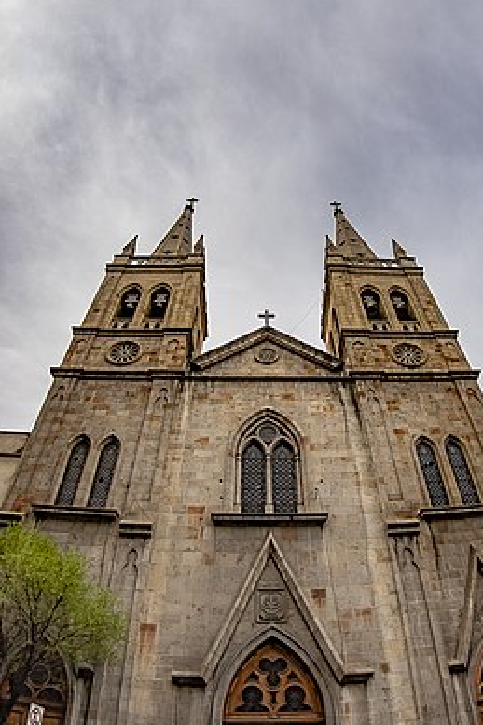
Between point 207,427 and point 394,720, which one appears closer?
point 394,720

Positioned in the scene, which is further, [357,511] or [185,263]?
[185,263]

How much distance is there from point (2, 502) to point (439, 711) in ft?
49.6

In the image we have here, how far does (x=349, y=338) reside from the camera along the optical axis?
23.4m

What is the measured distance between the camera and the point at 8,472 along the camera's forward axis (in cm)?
2175

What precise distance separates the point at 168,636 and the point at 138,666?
1.03 meters

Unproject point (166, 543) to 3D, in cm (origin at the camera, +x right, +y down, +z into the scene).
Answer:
(-226, 559, 1759)

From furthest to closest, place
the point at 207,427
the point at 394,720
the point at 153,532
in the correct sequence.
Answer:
the point at 207,427 → the point at 153,532 → the point at 394,720

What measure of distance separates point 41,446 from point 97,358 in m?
4.71

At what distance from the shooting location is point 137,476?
1892 centimetres

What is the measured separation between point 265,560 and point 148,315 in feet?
44.4

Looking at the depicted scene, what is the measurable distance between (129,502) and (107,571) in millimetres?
2171

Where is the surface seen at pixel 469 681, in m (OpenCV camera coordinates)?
(6.23, 8.71, 14.93)

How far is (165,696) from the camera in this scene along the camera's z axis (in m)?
15.1

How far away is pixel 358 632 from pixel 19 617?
29.5ft

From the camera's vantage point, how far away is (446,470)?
19.1m

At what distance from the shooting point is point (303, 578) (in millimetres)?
16735

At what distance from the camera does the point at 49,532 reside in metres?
18.1

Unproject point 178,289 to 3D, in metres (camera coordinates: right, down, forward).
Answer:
(-2.98, -3.50, 27.01)

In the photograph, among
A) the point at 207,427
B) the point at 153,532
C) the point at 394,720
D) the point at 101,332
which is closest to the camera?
the point at 394,720

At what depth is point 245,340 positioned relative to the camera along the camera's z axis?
24158 mm

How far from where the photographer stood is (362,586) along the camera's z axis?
54.0 feet

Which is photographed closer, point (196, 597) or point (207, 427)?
point (196, 597)
